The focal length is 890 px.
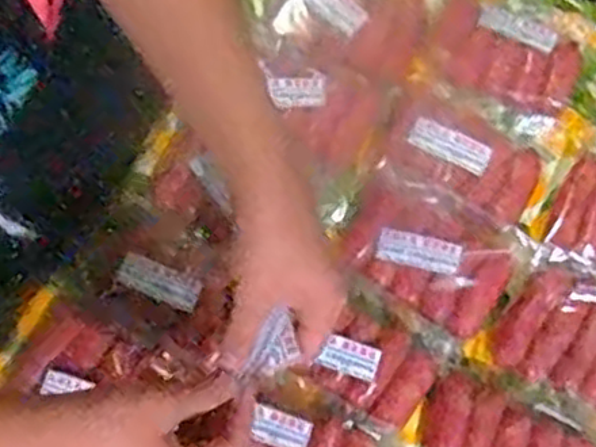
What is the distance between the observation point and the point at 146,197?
770 millimetres

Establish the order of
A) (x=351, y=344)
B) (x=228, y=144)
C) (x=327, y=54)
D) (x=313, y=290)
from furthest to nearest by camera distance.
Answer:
1. (x=327, y=54)
2. (x=351, y=344)
3. (x=313, y=290)
4. (x=228, y=144)

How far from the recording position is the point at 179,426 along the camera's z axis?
1.833 ft

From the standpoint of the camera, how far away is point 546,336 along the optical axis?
709 mm

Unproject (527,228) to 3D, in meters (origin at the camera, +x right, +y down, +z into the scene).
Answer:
(0.190, 0.004, 0.725)

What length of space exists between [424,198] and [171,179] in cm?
21.8

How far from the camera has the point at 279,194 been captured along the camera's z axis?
0.535m

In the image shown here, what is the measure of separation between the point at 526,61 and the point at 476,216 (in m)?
0.147

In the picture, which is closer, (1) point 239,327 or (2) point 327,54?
(1) point 239,327

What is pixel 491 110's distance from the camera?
2.492 feet

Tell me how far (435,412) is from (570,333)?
12.7cm

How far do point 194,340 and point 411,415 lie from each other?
0.187 m

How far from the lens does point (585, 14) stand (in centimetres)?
78.3

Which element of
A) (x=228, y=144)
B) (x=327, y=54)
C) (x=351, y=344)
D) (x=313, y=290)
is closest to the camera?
(x=228, y=144)

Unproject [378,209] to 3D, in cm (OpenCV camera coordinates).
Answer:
(6.7, -1.2, 74.0)

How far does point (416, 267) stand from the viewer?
2.345 ft

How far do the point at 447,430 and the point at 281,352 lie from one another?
6.82 inches

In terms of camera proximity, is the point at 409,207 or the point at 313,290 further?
the point at 409,207

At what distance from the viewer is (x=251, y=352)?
60.0 centimetres

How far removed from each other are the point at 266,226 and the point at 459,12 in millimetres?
344

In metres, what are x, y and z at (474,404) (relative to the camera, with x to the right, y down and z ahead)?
(0.139, 0.142, 0.687)

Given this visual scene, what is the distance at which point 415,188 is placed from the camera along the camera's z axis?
735mm

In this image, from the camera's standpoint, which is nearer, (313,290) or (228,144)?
(228,144)
